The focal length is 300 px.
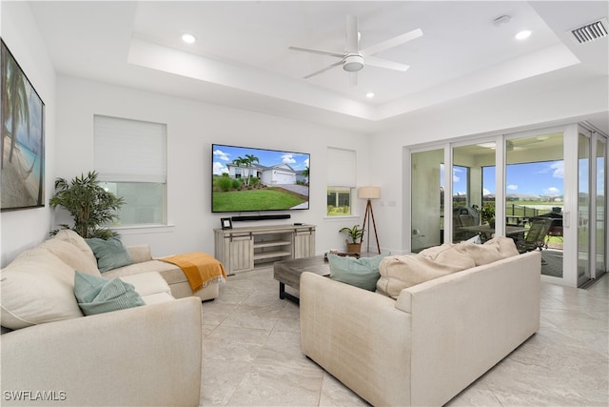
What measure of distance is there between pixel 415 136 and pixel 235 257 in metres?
4.06

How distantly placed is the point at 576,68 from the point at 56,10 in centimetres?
525

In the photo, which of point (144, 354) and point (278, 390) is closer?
point (144, 354)

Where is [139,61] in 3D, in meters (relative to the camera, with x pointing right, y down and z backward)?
(-1.89, -1.62, -3.40)

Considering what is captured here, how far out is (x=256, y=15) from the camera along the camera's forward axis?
300cm

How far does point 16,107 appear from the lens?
1.92m

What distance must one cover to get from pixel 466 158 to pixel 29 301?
5888 mm

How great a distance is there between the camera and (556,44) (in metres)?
3.48

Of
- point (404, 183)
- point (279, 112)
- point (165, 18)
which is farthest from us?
point (404, 183)

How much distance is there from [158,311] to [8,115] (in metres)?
1.49

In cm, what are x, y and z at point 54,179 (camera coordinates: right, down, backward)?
(-296, -28, -352)

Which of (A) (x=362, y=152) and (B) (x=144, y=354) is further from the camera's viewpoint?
(A) (x=362, y=152)

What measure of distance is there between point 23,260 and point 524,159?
5894 millimetres

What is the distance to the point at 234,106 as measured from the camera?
4852 mm

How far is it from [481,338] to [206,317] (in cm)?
242

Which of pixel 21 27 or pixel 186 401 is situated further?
pixel 21 27

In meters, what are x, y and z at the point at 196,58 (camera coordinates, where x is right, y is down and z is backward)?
(-1.38, -1.84, -3.79)

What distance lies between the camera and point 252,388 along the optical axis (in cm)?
191

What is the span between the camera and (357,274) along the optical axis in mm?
1916

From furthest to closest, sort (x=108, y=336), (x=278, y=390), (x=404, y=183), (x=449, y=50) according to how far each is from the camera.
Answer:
(x=404, y=183), (x=449, y=50), (x=278, y=390), (x=108, y=336)

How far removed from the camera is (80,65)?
3389 mm

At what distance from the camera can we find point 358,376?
174 centimetres

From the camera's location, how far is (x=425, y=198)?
19.7ft
